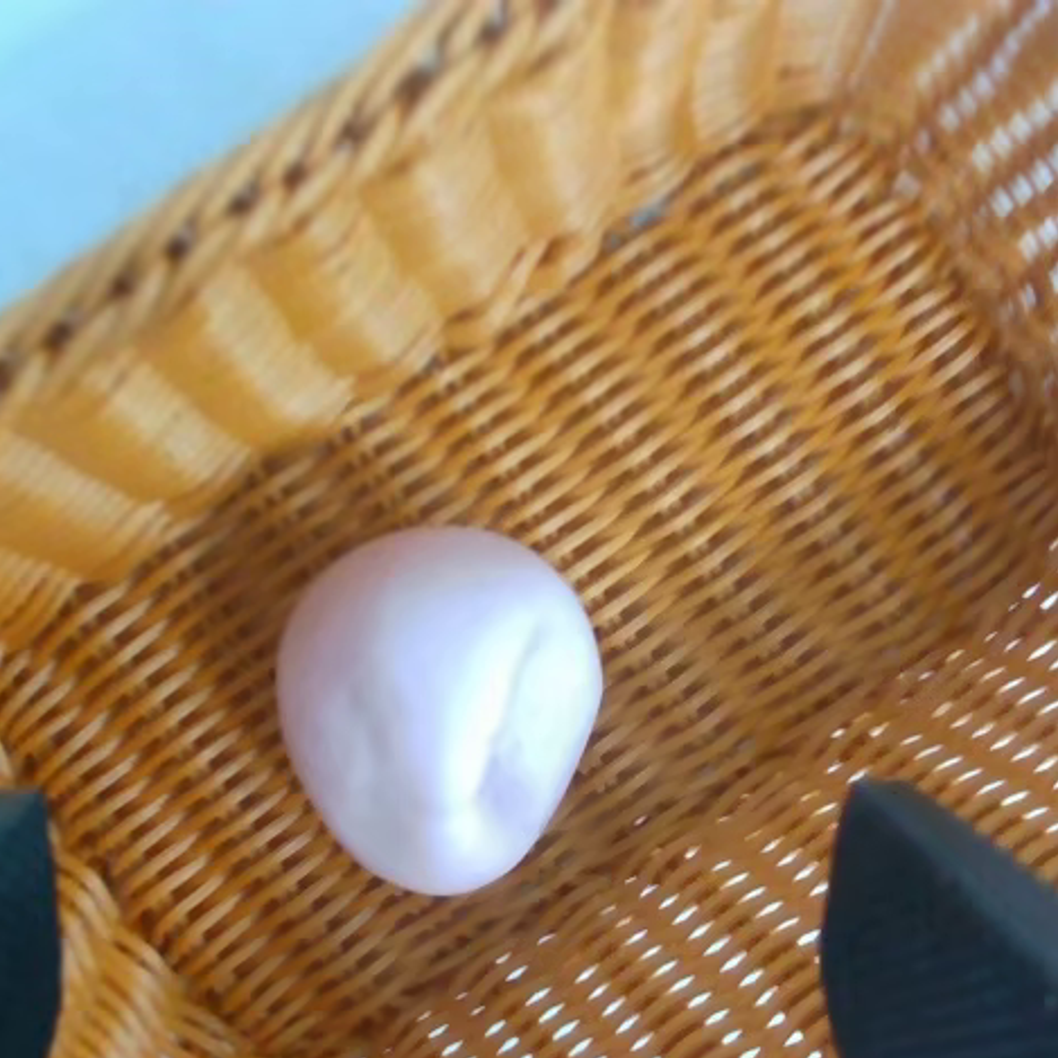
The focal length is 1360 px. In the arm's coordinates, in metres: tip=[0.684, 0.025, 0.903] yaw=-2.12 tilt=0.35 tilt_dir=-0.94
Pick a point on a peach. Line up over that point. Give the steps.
Peach: at (441, 707)
Going straight down, the gripper lands at: (331, 664)
Offset right in the picture ≈ 0.018 m
Offset up in the picture ≈ -0.007 m
Picture right, in the arm's axes = (cos(yaw), sin(yaw)) = (cos(-2.12), sin(-2.12)) = (-0.522, -0.853)
Picture up, in the arm's axes = (-sin(yaw), cos(yaw)) = (0.853, -0.522)
Move = offset right × picture right + offset up × picture up = 0.018 × (-0.522, -0.853) + (-0.007) × (0.853, -0.522) = (-0.015, -0.012) m
Goal = tip + move = (0.684, 0.025) + (-0.015, -0.012) = (0.669, 0.013) m
Length of the move = √((-0.015)² + (-0.012)²) = 0.019 m
Already lined up (within 0.02 m)? 0.019 < 0.02, so yes
